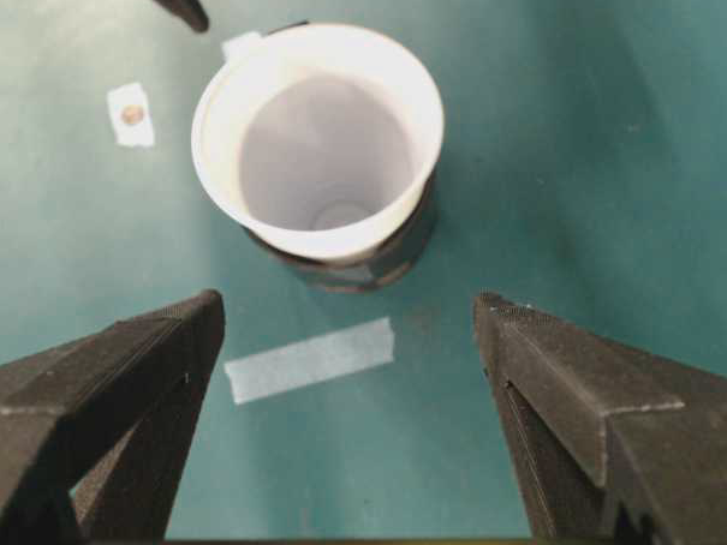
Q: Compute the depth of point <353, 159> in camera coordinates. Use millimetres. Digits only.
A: 299
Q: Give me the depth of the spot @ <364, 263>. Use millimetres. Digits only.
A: 264
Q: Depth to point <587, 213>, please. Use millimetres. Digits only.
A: 315
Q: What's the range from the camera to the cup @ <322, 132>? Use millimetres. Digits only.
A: 290
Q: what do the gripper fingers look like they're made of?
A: they look like dark plastic with fine ridges, maybe 3d printed.
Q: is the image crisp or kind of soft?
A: a bit soft and grainy
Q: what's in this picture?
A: a cup with a wide white rim and a dark lower part sits on a green surface with bits of pale tape, with two dark gripper fingers in the foreground.
